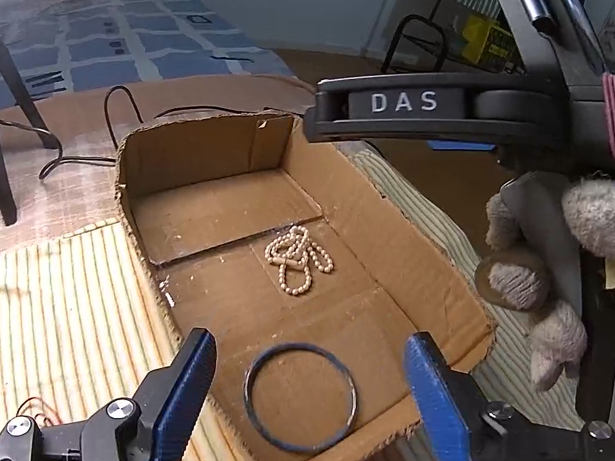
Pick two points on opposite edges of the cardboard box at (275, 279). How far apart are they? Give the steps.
True span ≈ 16.4 cm
Opposite edges: (198, 326), (396, 207)
Apparent span = √((396 − 198)² + (326 − 207)²) = 231 px
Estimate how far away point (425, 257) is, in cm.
25.2
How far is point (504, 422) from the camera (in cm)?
6.8
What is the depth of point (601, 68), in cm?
7.3
